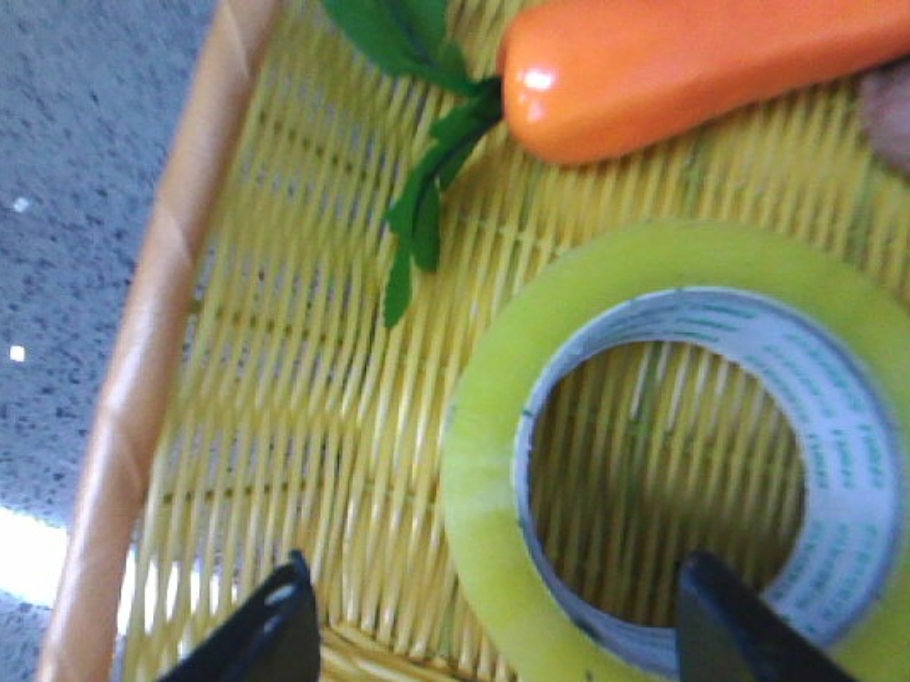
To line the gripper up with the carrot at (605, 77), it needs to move 3.0 cm right.
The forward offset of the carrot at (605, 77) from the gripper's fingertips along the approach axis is 11.9 cm.
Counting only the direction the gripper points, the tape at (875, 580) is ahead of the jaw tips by 4.8 cm.
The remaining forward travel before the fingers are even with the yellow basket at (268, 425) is 9.1 cm.
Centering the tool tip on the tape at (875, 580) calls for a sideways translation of 7.9 cm right.
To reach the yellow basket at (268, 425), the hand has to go left.
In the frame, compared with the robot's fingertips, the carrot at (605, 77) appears higher.
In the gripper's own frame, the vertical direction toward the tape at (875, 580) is down.
